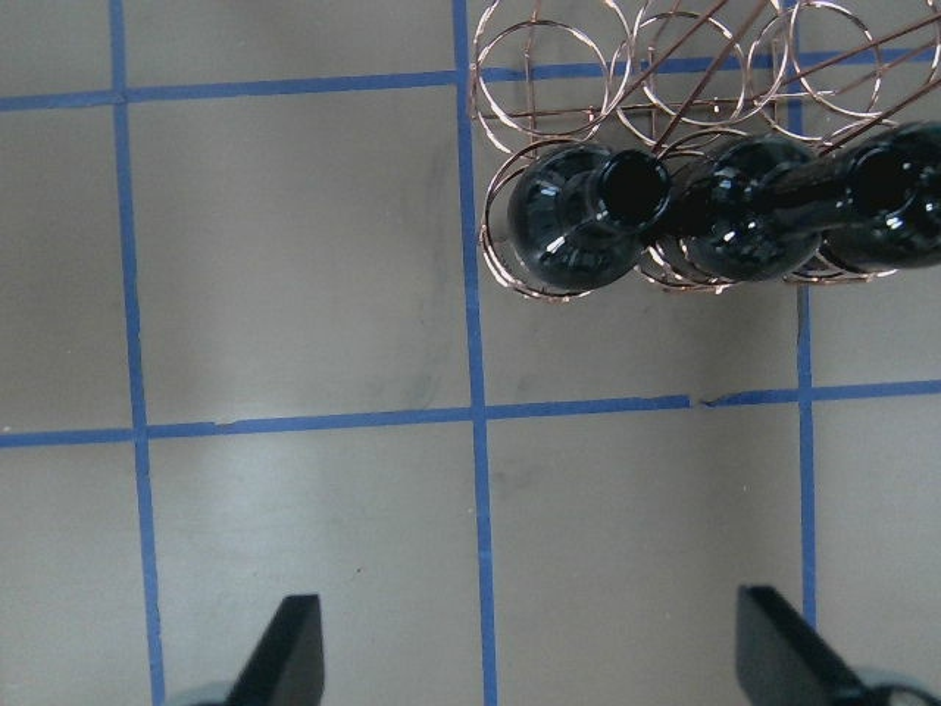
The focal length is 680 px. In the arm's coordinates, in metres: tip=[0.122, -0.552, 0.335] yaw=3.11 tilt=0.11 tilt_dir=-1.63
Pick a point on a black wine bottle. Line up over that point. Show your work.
Black wine bottle: pixel (585, 205)
Spot straight below the gripper: (491, 439)
Error right in the image ≈ 0.029 m
Error up in the image ≈ 0.113 m
Image right, in the arm's axes = (cos(yaw), sin(yaw)) = (cos(3.11), sin(3.11)) = (-1.000, 0.032)
Image up, in the arm's axes = (-sin(yaw), cos(yaw)) = (-0.032, -1.000)
Move = error right × image right + error up × image up = 0.029 × (-1.000, 0.032) + 0.113 × (-0.032, -1.000) = (-0.033, -0.112) m
Target = tip + move = (0.122, -0.552) + (-0.033, -0.112) = (0.089, -0.664) m
Distance to move = √((-0.033)² + (-0.112)²) = 0.117 m
Lined up already (within 0.02 m)? 0.117 ≥ 0.02, so no
